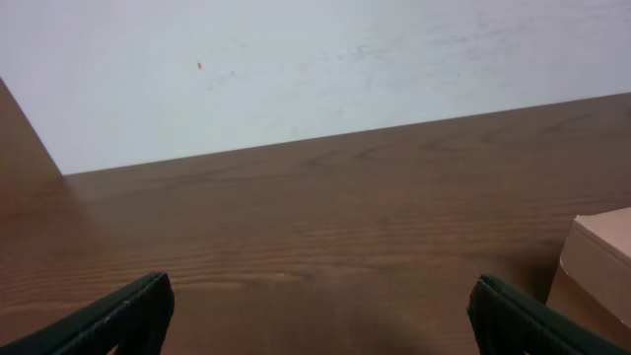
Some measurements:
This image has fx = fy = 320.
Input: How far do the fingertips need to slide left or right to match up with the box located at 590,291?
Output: right: 17 centimeters
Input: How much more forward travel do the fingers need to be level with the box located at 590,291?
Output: 7 centimeters
